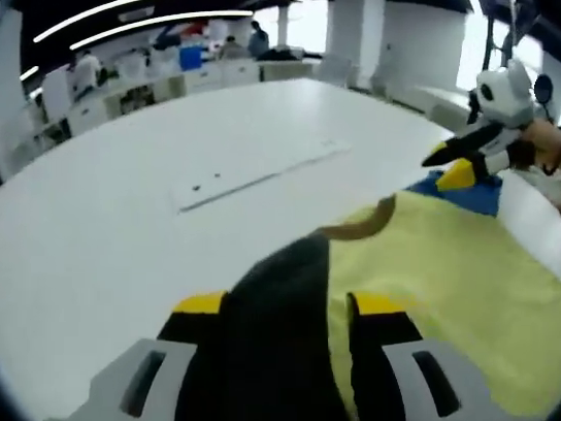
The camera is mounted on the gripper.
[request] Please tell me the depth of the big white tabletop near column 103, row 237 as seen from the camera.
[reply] Approx. 18.3 cm
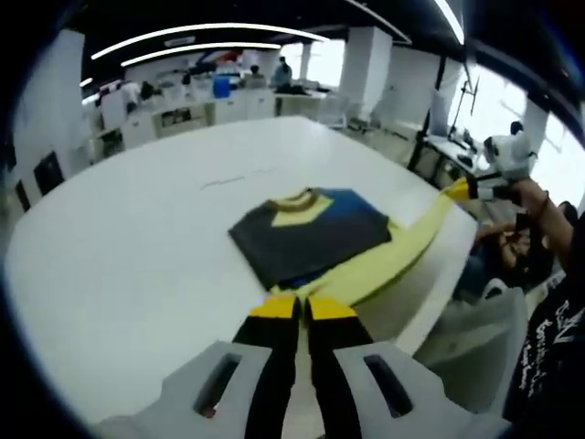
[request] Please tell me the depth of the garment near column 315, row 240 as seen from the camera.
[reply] Approx. 36.7 cm
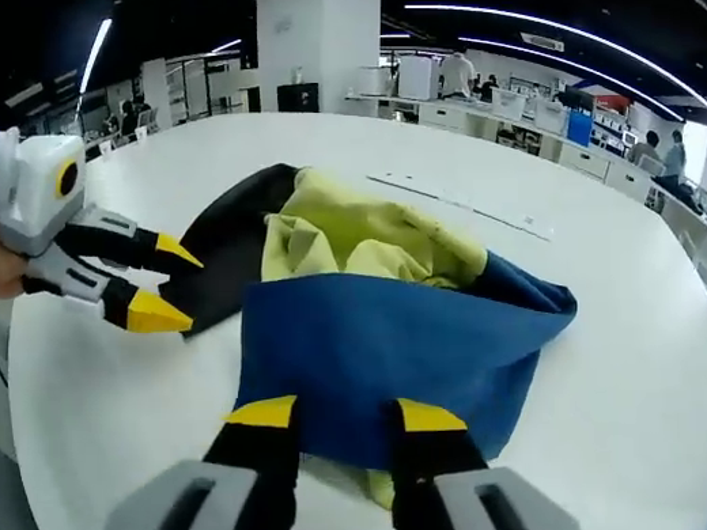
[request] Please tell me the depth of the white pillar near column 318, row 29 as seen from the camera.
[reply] Approx. 200.8 cm
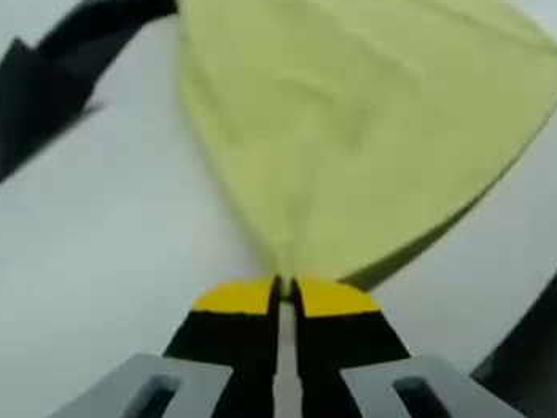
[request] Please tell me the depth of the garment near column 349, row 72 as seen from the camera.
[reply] Approx. 19.6 cm
